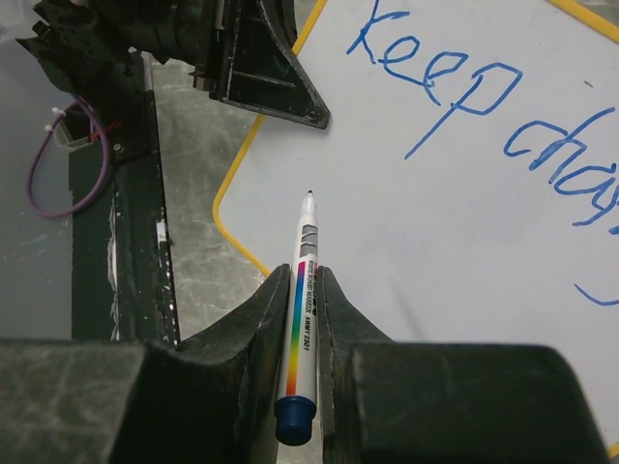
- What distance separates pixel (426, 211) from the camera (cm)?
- Pixel (426, 211) sits about 27.0 cm away.
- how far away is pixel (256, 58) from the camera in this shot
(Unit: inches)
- 11.0 in.
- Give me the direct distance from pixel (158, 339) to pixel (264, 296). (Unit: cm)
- I get 32.3 cm.
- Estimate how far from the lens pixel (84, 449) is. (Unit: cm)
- 3.0 cm from the camera.
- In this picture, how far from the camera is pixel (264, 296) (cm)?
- Looks like 11.6 cm.
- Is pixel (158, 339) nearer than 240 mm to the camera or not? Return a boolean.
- False
